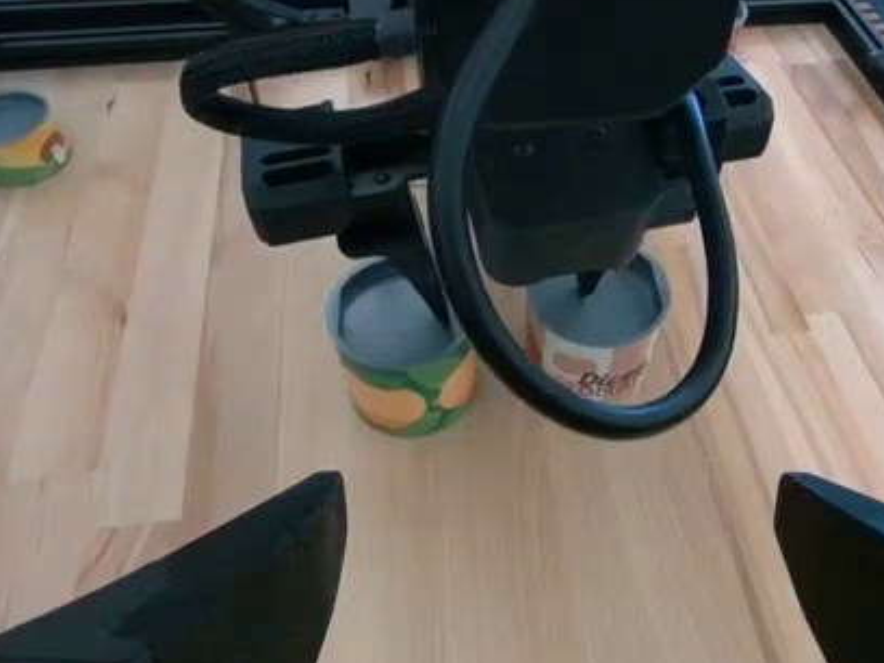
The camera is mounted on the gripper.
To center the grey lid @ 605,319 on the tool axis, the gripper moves 1.3 inches right and 1.1 inches down.
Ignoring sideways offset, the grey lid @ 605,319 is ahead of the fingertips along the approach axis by 8.1 inches.
